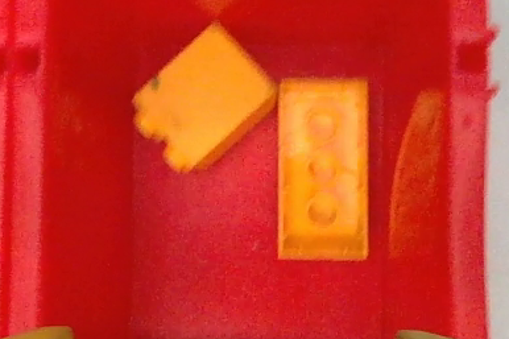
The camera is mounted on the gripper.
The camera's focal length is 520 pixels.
will need to grip the yellow-orange lego located at (323, 112), how wide is it
Give it in mm. A rough figure will do.
30 millimeters
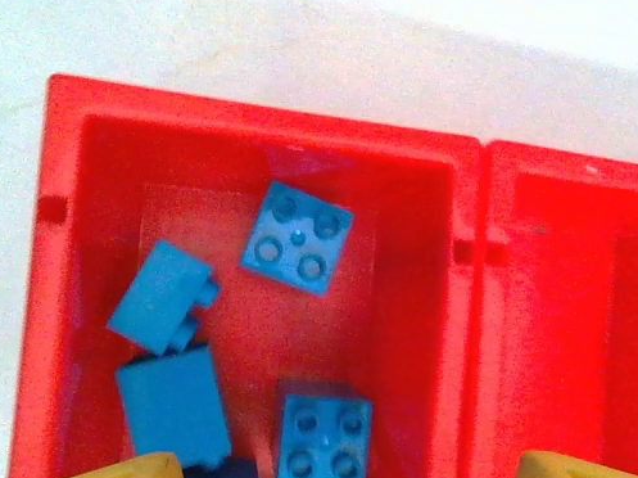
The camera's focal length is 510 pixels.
will need to grip the blue lego located at (298, 234), how wide is it
Give it in mm. A rough figure will do.
31 millimeters
